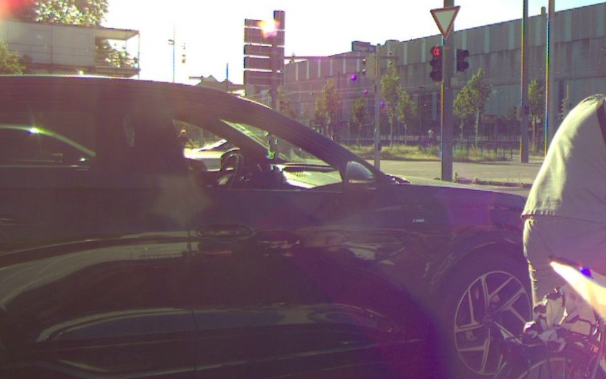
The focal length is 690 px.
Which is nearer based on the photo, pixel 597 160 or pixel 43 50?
pixel 597 160

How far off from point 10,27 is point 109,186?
156 feet

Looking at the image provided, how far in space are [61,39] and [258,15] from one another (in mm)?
19806

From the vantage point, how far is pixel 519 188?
102 inches

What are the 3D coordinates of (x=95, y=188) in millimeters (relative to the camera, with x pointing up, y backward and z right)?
(15, -3077, -853)

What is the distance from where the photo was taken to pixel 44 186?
3.00 m

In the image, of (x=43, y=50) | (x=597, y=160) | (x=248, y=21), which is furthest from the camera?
(x=43, y=50)

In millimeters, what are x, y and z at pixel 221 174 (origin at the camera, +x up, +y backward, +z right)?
(105, -4650, -512)

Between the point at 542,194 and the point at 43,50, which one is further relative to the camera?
the point at 43,50

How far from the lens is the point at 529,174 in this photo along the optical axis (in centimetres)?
244

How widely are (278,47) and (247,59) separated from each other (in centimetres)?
158

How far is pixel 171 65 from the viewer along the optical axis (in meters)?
44.5

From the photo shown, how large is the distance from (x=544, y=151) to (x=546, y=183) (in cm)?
13

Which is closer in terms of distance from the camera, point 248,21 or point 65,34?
point 248,21

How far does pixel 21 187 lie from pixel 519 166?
198 centimetres

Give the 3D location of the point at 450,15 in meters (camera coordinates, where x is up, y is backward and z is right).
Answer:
(3.93, -15.57, 3.46)

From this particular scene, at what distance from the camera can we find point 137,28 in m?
49.3

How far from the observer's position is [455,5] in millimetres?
15496

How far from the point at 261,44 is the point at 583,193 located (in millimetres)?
31815

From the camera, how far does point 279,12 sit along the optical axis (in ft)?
110

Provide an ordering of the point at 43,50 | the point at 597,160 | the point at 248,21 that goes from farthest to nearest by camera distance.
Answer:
the point at 43,50
the point at 248,21
the point at 597,160

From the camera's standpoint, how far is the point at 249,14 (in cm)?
3302

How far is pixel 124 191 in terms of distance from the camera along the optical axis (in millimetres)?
3188
